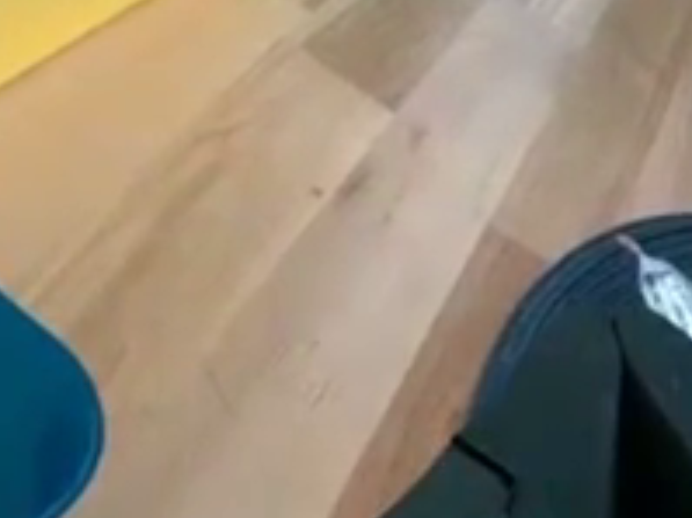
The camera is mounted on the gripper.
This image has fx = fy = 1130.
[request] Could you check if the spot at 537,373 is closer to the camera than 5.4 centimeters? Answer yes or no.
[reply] no
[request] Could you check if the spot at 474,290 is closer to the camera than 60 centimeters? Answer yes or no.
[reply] yes
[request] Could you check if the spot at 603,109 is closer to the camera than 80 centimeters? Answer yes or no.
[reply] yes
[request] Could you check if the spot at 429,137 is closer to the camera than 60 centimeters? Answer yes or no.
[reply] yes
